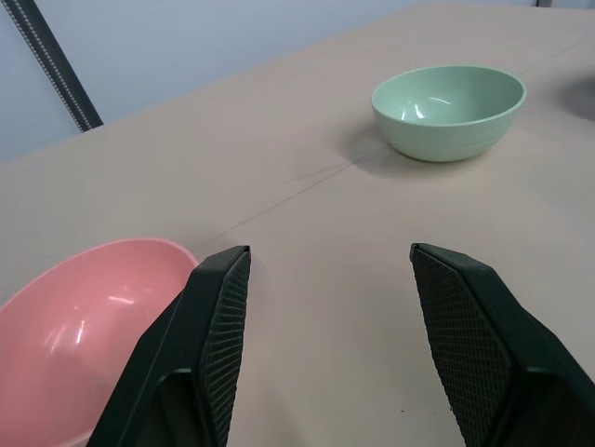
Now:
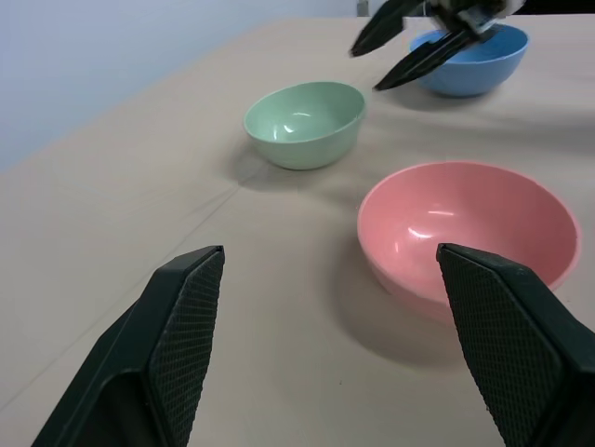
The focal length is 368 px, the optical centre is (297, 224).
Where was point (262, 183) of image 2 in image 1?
[375, 165]
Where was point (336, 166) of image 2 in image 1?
[464, 164]
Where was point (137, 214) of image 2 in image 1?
[244, 168]
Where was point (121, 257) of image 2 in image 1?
[218, 205]
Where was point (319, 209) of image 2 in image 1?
[430, 207]
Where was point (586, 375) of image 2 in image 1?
on the gripper
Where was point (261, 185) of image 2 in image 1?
[373, 167]
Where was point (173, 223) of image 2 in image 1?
[274, 184]
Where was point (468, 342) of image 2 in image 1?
on the gripper
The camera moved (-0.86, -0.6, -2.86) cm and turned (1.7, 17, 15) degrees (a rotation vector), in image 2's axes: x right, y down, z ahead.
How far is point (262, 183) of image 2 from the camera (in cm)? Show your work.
Same point in image 1: (375, 165)
Lens distortion: small
Without the rotation = (375, 165) rotated by (-1.7, -17, -15) degrees = (250, 173)
Disparity in x = 250 − 262 = -12 px
Pixels from centre = 250 − 297 = -47 px
Depth = (focal length × move right − pixels from centre × move ahead) / disparity = (368 × (-0.86) − (-47) × (-2.86)) / (-12) = (-316.48 − 134.42) / (-12) = -450.9 / (-12) = 37.6 cm
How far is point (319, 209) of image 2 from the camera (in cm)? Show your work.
Same point in image 1: (430, 207)
Lens distortion: small
Without the rotation = (430, 207) rotated by (-1.7, -17, -15) degrees = (310, 200)
Disparity in x = 310 − 319 = -9 px, too small to triangulate
Depth by eye ≈ 32.3 cm
